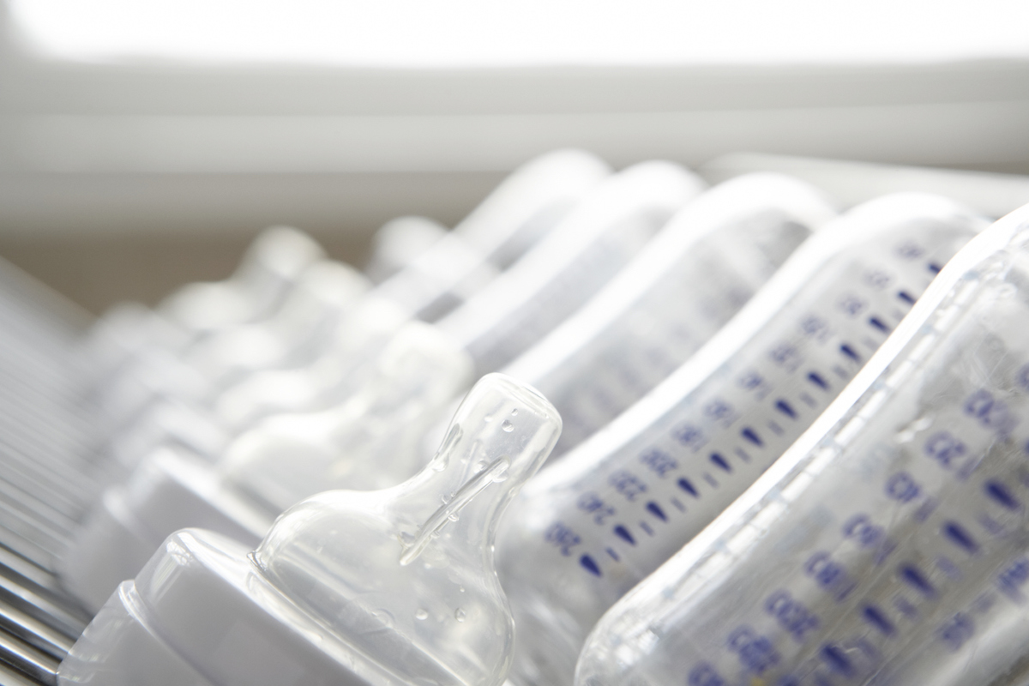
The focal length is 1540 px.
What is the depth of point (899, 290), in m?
0.226
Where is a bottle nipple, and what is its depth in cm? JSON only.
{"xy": [353, 427], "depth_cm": 28.4}
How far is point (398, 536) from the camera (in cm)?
20.8
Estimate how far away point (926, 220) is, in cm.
22.7
